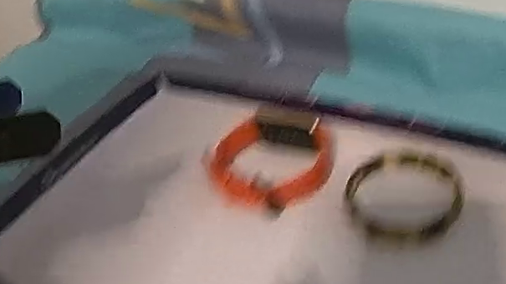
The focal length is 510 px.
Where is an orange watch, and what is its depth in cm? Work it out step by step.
Position in the image: (269, 124)
Endpoints: (227, 195), (323, 124)
Span in the image = √((323 − 227)² + (195 − 124)²) = 119 px
Real span ≈ 6.6 cm
Depth = focal length × real span ÷ span in the image = 510 × 6.6 ÷ 119 = 28.3 cm
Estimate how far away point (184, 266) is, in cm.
25.2
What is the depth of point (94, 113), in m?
0.382
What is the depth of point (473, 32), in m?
0.323
